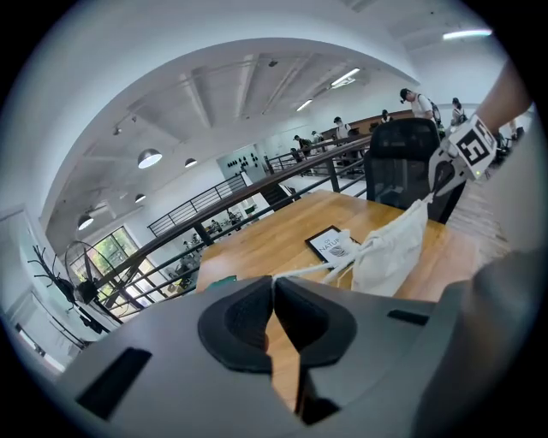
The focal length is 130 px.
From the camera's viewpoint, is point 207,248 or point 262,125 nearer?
point 207,248

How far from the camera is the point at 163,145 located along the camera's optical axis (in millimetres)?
3686

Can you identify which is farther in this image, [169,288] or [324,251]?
[169,288]

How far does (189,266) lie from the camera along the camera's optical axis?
5157 mm

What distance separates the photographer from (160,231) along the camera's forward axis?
5.289m

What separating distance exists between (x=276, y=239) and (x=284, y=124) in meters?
7.023

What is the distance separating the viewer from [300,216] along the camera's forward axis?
0.749 meters

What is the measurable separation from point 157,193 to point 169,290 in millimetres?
4340

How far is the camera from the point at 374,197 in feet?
1.986

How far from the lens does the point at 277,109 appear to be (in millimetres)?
5519

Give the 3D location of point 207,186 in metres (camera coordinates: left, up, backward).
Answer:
(3.073, 1.333, -5.822)

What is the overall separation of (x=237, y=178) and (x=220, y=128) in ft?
8.174

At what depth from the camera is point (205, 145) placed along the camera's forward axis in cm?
497.1

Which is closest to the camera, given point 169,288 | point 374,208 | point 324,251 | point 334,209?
point 324,251

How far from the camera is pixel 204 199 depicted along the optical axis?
5921mm

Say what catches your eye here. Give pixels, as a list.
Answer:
- bag (389, 253)

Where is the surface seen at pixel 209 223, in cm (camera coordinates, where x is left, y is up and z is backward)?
(275.1, -45.2, -542.1)

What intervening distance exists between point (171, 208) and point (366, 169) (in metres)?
7.088
